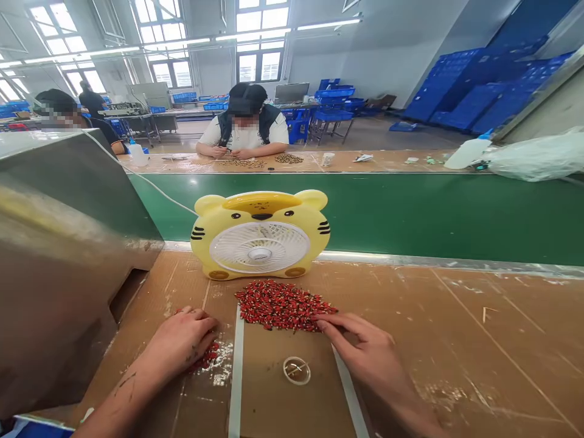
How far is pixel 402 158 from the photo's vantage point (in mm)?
1307

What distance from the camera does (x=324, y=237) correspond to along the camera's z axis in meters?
0.38

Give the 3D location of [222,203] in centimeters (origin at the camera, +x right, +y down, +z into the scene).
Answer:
(-10.1, -3.1, 27.6)

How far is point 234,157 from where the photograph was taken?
1089 mm

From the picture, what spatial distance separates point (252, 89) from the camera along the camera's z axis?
942 mm

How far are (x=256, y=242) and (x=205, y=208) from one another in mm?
125

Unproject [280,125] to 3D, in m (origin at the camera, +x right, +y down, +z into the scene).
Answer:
(-0.069, -0.763, 1.219)

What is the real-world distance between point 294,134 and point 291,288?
415.1cm

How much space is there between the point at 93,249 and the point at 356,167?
1.19 metres

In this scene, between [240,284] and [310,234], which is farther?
[240,284]

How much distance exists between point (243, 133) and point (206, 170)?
525 mm

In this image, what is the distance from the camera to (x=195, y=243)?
1.015 feet

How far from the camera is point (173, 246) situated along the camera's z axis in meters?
0.49

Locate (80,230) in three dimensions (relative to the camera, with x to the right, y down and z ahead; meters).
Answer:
(-0.294, 0.024, 0.190)

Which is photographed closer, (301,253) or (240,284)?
(301,253)

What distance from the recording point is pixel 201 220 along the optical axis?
0.935 feet

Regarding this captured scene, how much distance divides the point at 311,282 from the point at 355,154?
1114 millimetres

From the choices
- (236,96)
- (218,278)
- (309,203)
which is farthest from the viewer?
(236,96)

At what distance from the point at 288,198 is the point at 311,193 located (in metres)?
0.04

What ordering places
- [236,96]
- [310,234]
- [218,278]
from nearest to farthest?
[310,234]
[218,278]
[236,96]

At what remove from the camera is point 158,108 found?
9.904 feet

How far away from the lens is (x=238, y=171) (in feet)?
3.15
